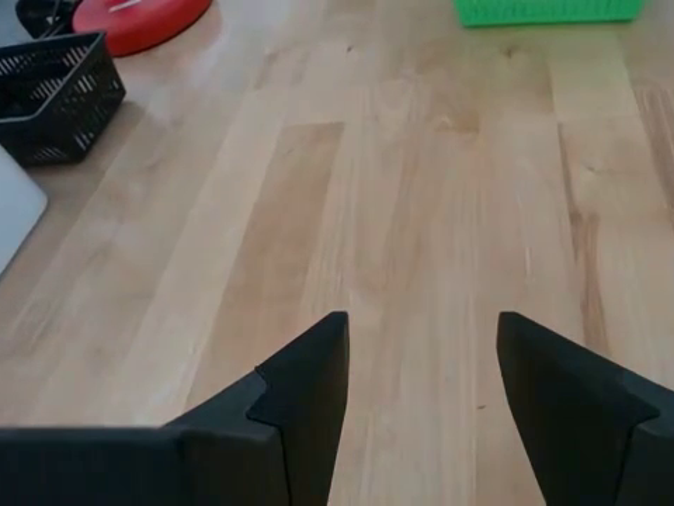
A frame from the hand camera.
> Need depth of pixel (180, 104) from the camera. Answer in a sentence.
The z-distance from the camera to pixel (180, 104) is 399 millimetres.
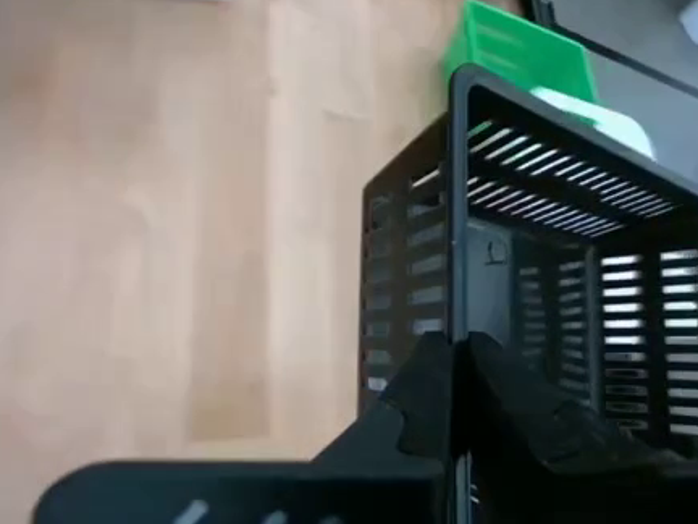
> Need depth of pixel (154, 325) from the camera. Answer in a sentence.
The z-distance from the camera to pixel (154, 325) is 320 millimetres.
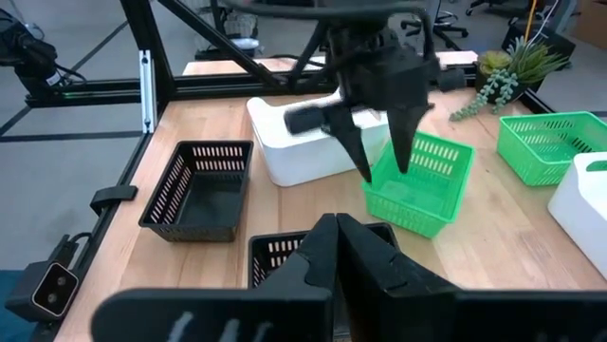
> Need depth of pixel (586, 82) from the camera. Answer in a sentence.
The z-distance from the camera to pixel (586, 82) is 2312 millimetres.
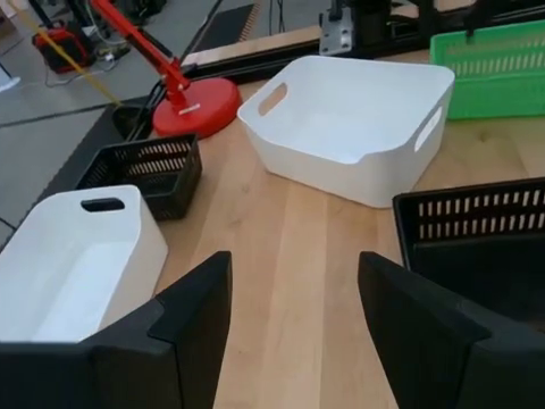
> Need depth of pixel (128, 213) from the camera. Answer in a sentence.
The z-distance from the camera to pixel (128, 213) is 390 millimetres.
